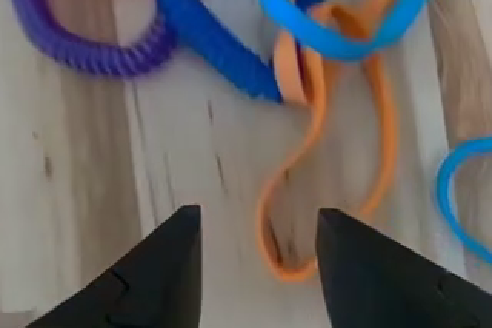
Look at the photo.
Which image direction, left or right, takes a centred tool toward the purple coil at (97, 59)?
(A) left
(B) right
(A) left

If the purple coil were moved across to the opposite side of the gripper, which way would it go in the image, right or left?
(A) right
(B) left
(A) right

